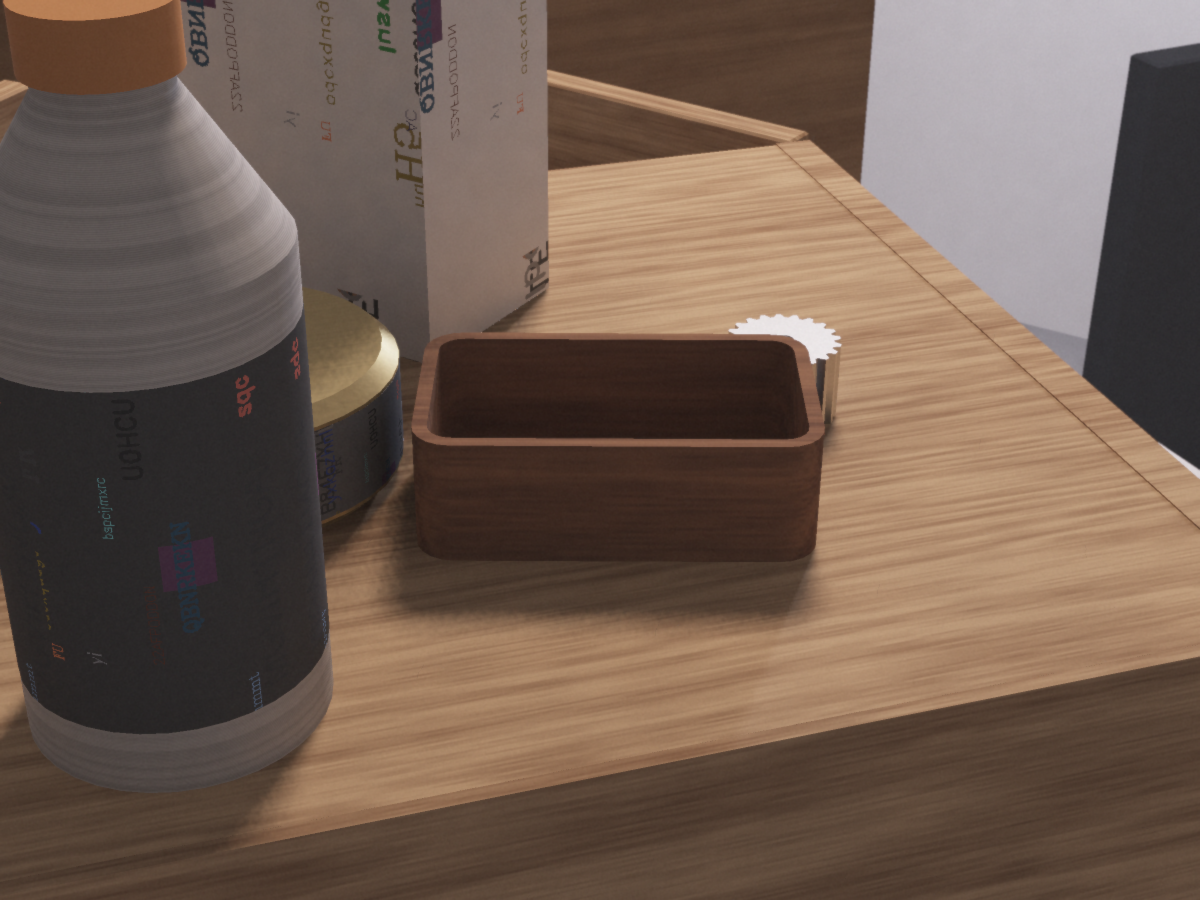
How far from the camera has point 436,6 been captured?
19.44 inches

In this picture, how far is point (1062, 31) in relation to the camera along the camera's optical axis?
3181mm

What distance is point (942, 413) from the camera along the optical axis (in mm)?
517

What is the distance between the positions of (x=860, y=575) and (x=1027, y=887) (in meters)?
0.082

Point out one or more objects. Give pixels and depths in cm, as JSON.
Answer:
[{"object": "bottle", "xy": [151, 418], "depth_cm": 33.6}]

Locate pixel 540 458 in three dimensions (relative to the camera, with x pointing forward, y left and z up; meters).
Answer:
(0.437, 0.014, -0.002)

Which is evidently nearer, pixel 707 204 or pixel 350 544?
pixel 350 544

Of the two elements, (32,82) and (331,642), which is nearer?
(32,82)

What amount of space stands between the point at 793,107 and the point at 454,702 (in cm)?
84.1

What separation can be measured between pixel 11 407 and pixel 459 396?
168mm

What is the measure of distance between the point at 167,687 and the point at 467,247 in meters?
0.207

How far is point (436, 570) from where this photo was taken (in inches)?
17.63

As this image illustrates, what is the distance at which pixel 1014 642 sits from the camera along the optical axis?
1.391 feet

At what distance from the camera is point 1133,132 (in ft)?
8.665

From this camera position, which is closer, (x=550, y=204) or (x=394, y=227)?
(x=394, y=227)

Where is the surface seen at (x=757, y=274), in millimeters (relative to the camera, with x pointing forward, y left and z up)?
(595, -50, 56)

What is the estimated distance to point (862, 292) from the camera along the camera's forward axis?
1.917 ft

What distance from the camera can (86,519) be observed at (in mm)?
345
